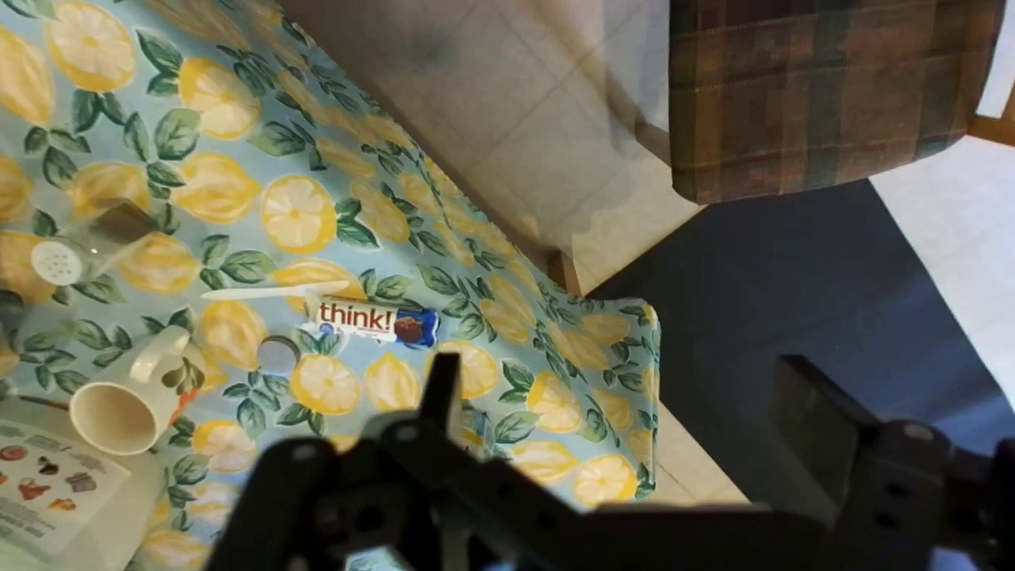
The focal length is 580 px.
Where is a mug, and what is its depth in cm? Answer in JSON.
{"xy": [162, 392], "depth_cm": 54.9}
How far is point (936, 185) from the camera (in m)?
1.30
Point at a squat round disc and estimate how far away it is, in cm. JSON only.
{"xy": [277, 354], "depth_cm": 63.1}
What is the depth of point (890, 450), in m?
0.10
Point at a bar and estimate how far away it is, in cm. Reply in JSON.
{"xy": [377, 321], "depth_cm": 59.2}
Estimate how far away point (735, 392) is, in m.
1.54
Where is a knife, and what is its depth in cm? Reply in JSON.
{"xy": [273, 291], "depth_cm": 60.1}
